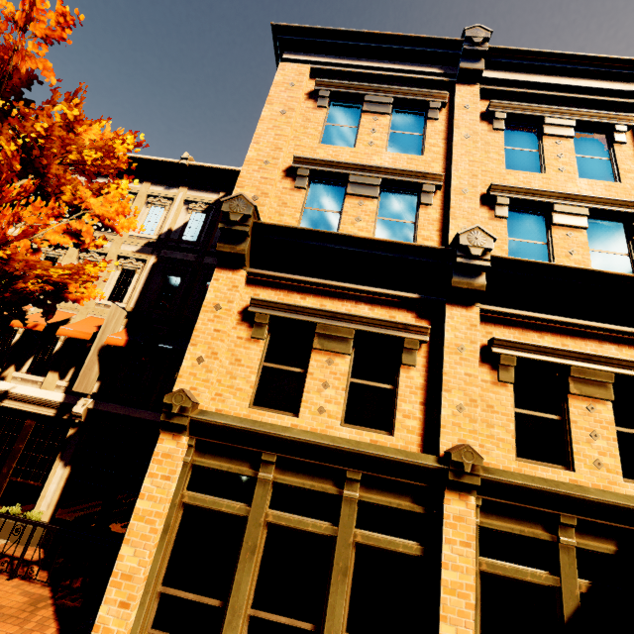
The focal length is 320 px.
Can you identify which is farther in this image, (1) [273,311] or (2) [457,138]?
(2) [457,138]

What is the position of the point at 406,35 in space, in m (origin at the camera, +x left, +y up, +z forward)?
(-2.57, 8.06, 9.07)

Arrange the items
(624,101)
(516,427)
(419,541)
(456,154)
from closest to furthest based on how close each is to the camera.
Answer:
(419,541) → (516,427) → (456,154) → (624,101)

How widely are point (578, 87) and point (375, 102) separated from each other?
5.65 m

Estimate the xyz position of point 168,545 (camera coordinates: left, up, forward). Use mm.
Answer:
(2462, -3796, 5270)

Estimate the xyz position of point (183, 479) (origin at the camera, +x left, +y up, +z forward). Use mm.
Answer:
(2333, -2853, 5551)

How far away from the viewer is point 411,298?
22.1 ft

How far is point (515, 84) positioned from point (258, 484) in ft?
40.2

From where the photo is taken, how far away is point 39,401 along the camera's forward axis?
9977mm

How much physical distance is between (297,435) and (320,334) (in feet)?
6.73

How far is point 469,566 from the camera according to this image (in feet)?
16.0

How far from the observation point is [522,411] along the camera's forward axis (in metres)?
6.10

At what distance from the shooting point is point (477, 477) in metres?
5.16

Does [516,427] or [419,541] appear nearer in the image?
[419,541]

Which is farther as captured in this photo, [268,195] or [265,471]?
[268,195]

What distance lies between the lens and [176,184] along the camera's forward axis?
1333cm

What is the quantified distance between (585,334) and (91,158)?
1059 centimetres

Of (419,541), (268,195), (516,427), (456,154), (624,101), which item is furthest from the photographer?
(624,101)

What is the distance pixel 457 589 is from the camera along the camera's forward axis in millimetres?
4773

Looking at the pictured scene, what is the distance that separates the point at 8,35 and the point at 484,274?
9.22 meters

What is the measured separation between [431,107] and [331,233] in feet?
17.6

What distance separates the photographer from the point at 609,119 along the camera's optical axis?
8539 millimetres

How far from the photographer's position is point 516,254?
7402 millimetres
